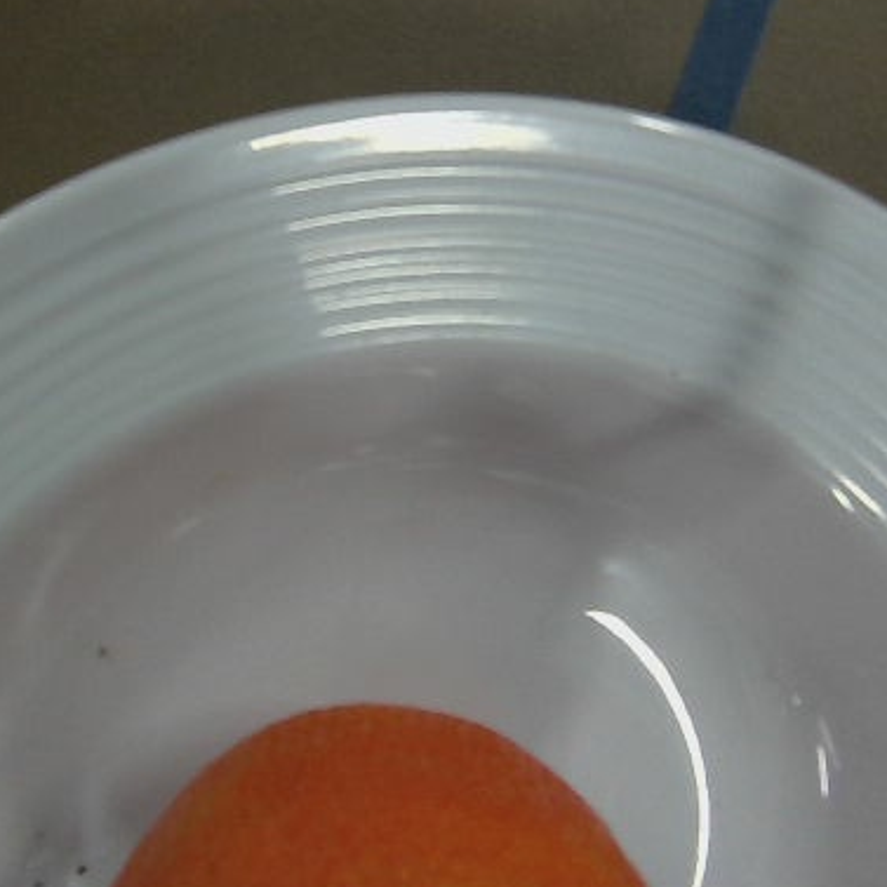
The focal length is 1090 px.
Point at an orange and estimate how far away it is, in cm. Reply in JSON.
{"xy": [370, 850], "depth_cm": 11.6}
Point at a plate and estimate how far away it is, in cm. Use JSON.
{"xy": [575, 427], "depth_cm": 14.3}
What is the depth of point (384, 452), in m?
0.15
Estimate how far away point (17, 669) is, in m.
0.15
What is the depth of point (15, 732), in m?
0.15
